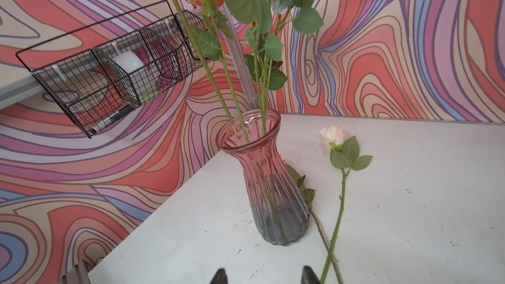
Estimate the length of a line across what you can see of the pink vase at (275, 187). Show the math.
Physical size ~ 21.1 cm
Edges: (243, 119), (299, 236)
Size in the image = sqrt((299 - 243)**2 + (236 - 119)**2) = 130 px
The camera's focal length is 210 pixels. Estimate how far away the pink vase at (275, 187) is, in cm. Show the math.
Distance from the camera = focal length * physical size / size in the image = 210 * 21.1 / 130 = 34.1 cm
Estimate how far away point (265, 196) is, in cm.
32.5
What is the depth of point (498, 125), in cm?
44.9
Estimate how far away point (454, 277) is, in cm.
27.2
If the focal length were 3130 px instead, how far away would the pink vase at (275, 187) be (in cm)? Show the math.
Distance from the camera = focal length * physical size / size in the image = 3130 * 21.1 / 130 = 508.0 cm
